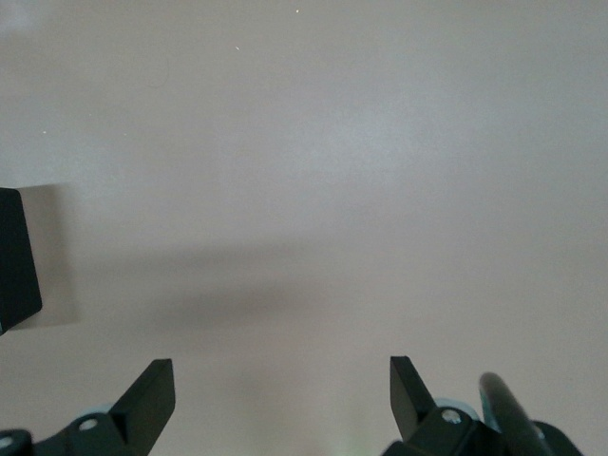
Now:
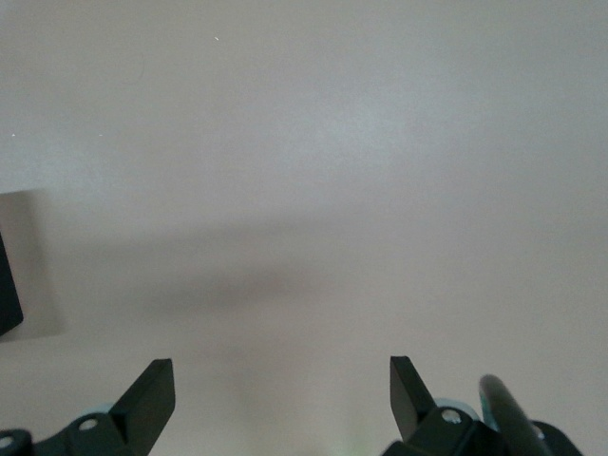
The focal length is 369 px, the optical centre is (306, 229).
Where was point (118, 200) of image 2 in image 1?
[138, 196]
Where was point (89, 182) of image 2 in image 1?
[112, 178]
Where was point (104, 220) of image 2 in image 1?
[124, 214]
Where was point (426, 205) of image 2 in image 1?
[429, 208]
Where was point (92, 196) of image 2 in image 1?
[114, 191]
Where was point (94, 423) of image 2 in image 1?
on the gripper
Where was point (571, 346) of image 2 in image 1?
[569, 348]
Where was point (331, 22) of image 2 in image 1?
[343, 35]
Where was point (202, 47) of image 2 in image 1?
[224, 55]
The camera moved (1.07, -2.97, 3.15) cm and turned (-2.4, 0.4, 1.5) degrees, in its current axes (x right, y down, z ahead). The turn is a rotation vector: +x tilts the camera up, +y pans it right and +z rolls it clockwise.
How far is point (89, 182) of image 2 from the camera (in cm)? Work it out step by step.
Same point in image 1: (112, 178)
Lens distortion: small
Without the rotation = (112, 178) rotated by (2.4, -0.4, -1.5) degrees = (106, 167)
Shift in x = 106 - 89 = 17 px
Pixels from centre = 106 - 306 = -200 px
Depth = (focal length × move right - pixels from centre × move ahead) / shift = (369 × 1.07 - (-200) × 3.15) / 17 = (394.83 - (-630)) / 17 = 1024.83 / 17 = 60.3 cm
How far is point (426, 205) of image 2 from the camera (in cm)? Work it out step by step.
Same point in image 1: (429, 208)
Lens distortion: small
Without the rotation = (429, 208) rotated by (2.4, -0.4, -1.5) degrees = (426, 189)
Shift in y = 189 - 205 = -16 px
Pixels from centre = 189 - 229 = -40 px
Depth = (focal length × move down - pixels from centre × move ahead) / shift = (369 × (-2.97) - (-40) × 3.15) / (-16) = (-1095.93 - (-126)) / (-16) = -969.93 / (-16) = 60.6 cm
